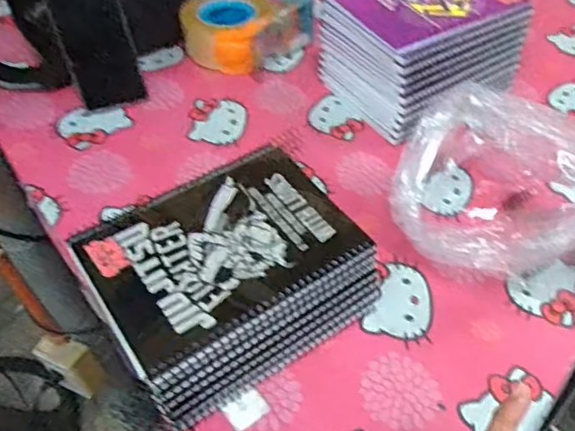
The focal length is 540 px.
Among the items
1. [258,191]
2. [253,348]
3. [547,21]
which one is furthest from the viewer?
[547,21]

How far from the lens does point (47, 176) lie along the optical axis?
24.80 inches

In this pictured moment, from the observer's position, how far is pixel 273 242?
44.2 cm

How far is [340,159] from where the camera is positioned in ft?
2.057

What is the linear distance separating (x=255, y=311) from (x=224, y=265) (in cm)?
5.0

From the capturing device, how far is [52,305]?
0.873 metres

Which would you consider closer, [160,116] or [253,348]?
[253,348]

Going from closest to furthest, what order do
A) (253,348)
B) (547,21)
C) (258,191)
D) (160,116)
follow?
(253,348)
(258,191)
(160,116)
(547,21)

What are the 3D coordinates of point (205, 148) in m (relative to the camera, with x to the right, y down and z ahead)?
(-0.090, -0.075, 0.641)

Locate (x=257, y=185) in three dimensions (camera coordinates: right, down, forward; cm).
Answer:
(-2.4, -2.5, 48.3)

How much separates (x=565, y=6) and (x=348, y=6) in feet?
1.419

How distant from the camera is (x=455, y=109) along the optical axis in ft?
1.765

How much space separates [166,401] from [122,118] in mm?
404

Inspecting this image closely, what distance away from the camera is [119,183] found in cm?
60.1

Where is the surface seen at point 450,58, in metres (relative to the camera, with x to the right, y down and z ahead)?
(0.179, -0.170, 0.583)

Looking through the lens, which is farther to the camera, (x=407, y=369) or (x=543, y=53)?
(x=543, y=53)

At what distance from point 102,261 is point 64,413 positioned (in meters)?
1.038

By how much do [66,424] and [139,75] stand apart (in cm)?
91.7

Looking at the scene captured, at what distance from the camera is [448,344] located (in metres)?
0.454

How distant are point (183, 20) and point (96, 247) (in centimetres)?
41.1

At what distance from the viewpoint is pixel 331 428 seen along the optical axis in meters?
0.416

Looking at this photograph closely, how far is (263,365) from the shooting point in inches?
16.96
